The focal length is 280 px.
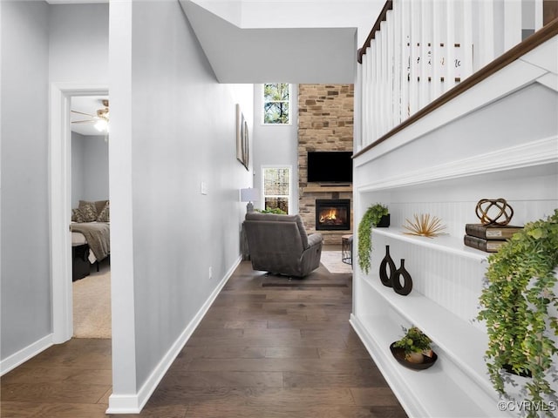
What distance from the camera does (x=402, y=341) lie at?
1698 mm

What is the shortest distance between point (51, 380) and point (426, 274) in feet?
7.65

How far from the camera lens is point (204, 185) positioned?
2.73 meters

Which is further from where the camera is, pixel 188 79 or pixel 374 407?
pixel 188 79

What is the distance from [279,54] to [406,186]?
205 cm

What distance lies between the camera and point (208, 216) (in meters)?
2.94

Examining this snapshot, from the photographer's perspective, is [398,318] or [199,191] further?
[199,191]

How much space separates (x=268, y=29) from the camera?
2398 millimetres

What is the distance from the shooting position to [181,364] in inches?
71.4

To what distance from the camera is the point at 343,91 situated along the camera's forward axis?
759 cm

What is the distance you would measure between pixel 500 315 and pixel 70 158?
8.96 feet

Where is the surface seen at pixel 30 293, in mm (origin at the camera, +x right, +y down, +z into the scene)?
(-1696, 579, 1937)

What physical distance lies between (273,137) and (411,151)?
21.8 feet

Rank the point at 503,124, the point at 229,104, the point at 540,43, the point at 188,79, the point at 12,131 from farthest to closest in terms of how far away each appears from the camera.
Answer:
the point at 229,104 → the point at 188,79 → the point at 12,131 → the point at 503,124 → the point at 540,43

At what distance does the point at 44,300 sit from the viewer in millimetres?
2049

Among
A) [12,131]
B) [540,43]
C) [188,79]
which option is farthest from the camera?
[188,79]

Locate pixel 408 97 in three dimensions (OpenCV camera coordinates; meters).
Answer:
(0.77, -0.67, 1.70)

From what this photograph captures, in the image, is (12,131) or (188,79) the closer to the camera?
(12,131)

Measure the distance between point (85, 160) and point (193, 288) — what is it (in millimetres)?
6253

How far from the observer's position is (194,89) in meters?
2.47

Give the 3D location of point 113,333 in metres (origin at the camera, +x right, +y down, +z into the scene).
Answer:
(-0.83, 0.63, 1.43)

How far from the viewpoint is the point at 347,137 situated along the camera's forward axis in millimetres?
7562

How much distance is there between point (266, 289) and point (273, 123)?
18.3 ft
